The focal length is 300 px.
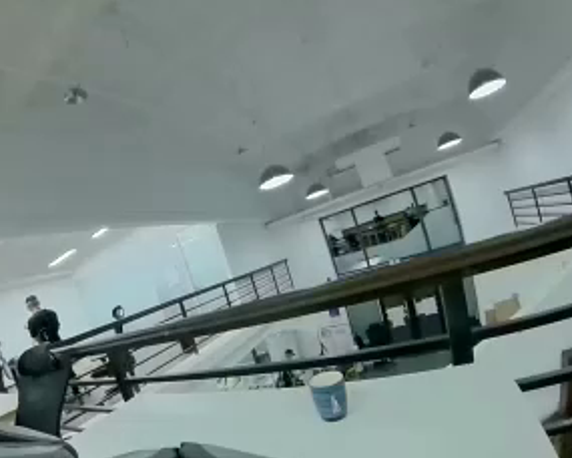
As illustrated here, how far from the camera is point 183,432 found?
660mm

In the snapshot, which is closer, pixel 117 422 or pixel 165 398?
pixel 117 422

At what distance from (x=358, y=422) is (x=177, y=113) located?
3.823 metres

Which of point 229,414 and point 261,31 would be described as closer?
point 229,414

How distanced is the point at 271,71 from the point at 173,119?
1419mm

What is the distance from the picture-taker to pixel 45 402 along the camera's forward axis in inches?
42.46

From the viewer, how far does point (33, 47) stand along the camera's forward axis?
186.6 centimetres

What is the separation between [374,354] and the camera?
872mm

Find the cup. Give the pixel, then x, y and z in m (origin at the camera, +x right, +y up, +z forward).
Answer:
(328, 392), at (0.104, -0.331, 0.591)

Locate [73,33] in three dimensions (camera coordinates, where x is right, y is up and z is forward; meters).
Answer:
(-1.613, 1.791, 2.041)

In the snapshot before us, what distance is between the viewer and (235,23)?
308.8 centimetres

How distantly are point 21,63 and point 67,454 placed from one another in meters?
3.126

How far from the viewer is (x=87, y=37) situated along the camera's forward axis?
2.160 meters

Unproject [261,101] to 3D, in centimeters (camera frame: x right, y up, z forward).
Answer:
(-27.4, 180.6, 436.2)

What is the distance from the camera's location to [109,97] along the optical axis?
276.7 centimetres

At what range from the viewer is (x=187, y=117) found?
12.300ft

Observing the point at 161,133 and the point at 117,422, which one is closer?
the point at 117,422

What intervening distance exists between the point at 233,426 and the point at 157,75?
3.401m
